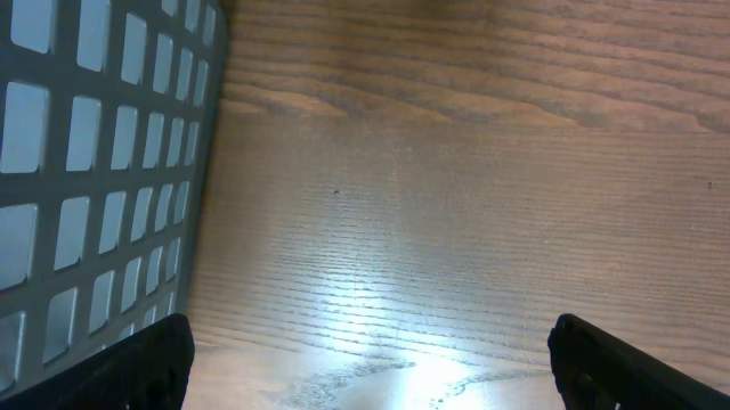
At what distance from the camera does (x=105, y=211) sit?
0.15 meters

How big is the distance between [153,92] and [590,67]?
26.9cm

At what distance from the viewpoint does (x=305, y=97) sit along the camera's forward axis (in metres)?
0.27

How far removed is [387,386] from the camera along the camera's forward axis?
284 mm

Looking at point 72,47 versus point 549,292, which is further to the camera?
point 549,292

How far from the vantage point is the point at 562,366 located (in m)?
0.09

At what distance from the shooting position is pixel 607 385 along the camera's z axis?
0.07m

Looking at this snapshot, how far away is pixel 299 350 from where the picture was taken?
11.24 inches

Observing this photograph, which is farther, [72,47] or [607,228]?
[607,228]

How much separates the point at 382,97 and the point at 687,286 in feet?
0.84

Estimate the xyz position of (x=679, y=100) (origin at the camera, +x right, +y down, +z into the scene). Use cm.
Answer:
(21.3, -7.2, 25.0)

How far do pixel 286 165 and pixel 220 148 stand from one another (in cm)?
5.1

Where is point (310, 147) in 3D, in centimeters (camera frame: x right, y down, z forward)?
(-4.1, -4.3, 26.9)

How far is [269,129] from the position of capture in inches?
10.60

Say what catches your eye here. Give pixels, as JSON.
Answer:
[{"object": "grey mesh basket", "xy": [103, 171]}]

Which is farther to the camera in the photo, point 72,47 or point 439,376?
point 439,376

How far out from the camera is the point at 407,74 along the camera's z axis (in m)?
0.26

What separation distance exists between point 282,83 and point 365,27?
71 millimetres
